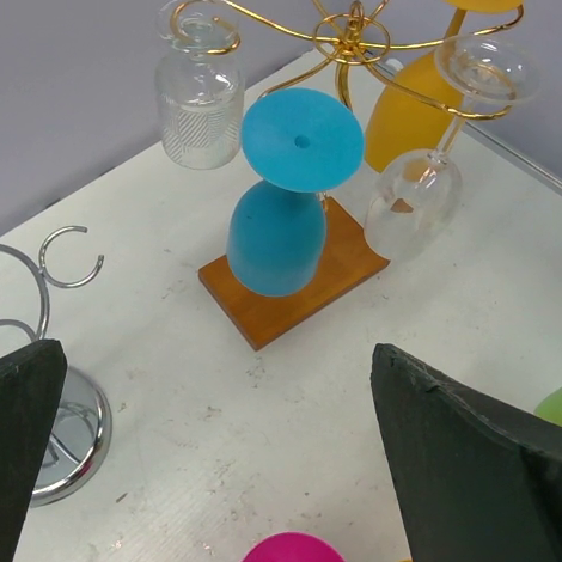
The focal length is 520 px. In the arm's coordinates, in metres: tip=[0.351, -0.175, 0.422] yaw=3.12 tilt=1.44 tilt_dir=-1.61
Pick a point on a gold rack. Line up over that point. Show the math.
Gold rack: pixel (343, 48)
Spot straight below the gripper: (205, 534)
Gap right in the picture ≈ 0.089 m
Gap up in the picture ≈ 0.289 m
Picture right, in the arm's axes = (cos(yaw), sin(yaw)) = (cos(3.12), sin(3.12)) = (-1.000, 0.022)
Picture up, in the arm's axes = (-sin(yaw), cos(yaw)) = (-0.022, -1.000)
Move = gap right × picture right + gap up × picture up = 0.089 × (-1.000, 0.022) + 0.289 × (-0.022, -1.000) = (-0.095, -0.287) m
Goal = tip + move = (0.351, -0.175) + (-0.095, -0.287) = (0.256, -0.462) m
Distance to move = √((-0.095)² + (-0.287)²) = 0.302 m
Lined up before the move (within 0.02 m)? 0.302 ≥ 0.02, so no
